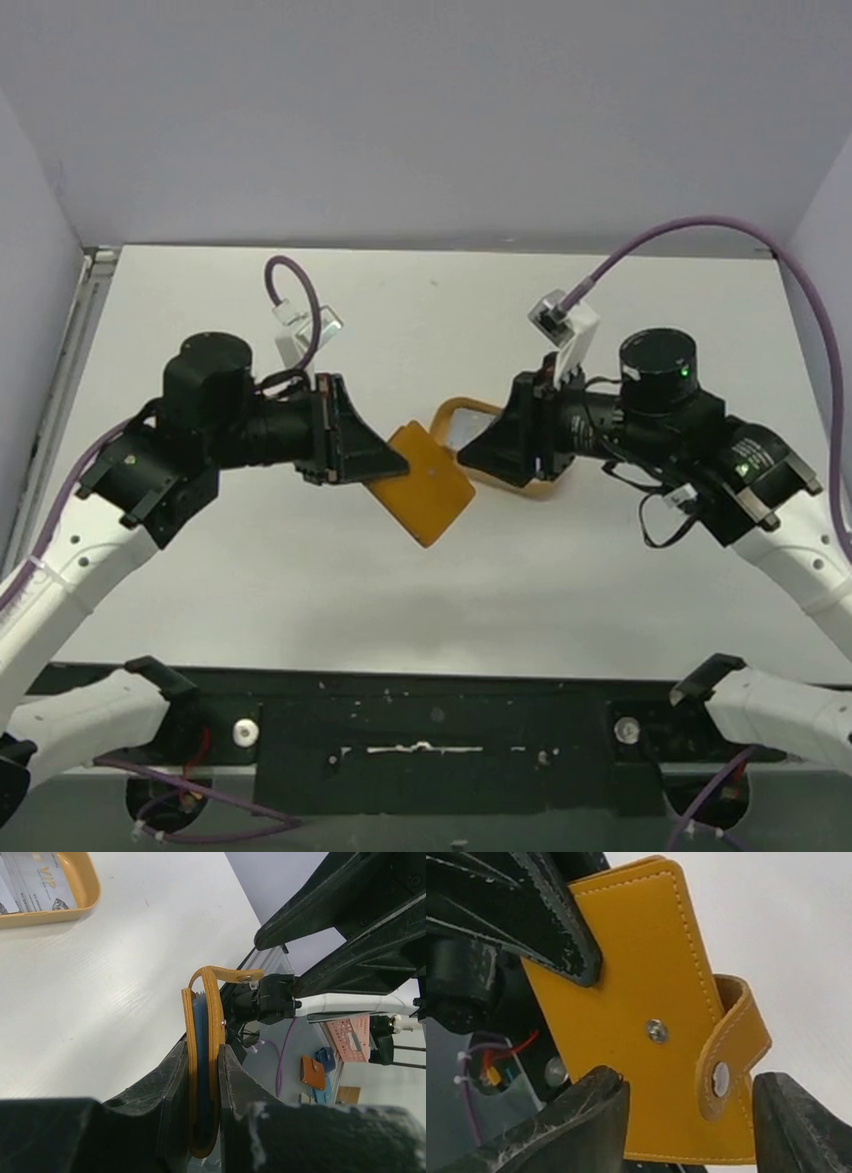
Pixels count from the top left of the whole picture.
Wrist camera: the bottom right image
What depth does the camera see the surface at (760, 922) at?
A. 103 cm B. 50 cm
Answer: B
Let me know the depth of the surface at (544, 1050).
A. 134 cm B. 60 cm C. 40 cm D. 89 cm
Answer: B
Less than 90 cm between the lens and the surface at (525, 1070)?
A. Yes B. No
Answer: A
